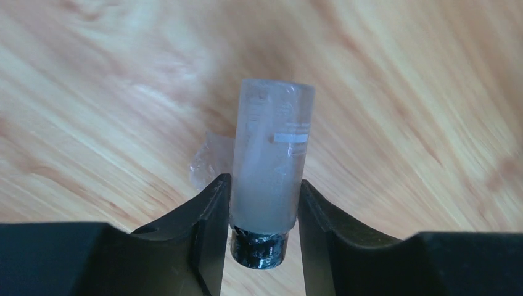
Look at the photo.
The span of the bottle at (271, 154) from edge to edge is 33 mm.
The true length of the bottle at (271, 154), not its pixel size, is 90 mm.
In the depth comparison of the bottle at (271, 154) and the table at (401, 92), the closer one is the bottle.
